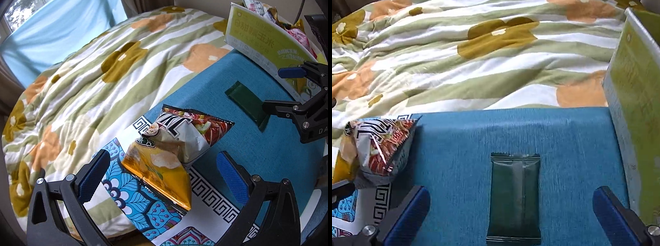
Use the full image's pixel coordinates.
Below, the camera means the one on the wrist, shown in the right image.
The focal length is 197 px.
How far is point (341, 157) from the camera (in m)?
0.15
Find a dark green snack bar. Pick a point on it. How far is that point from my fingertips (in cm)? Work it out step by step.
Where the fingertips would meet: pixel (510, 186), depth ≈ 12.9 cm
Dark green snack bar: pixel (513, 199), depth ≈ 19.0 cm
Ahead = object depth - fingertip depth = 19.0 - 12.9 = 6.1 cm
Right of the fingertips ≈ 0.4 cm
Down from the fingertips ≈ 3.1 cm
Total distance = √(ahead² + right² + down²) = √(6.1² + 0.4² + 3.1²) = 6.9 cm
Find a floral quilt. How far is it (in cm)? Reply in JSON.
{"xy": [461, 50], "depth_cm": 57.6}
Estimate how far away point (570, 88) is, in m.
0.46
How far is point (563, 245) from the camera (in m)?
0.17
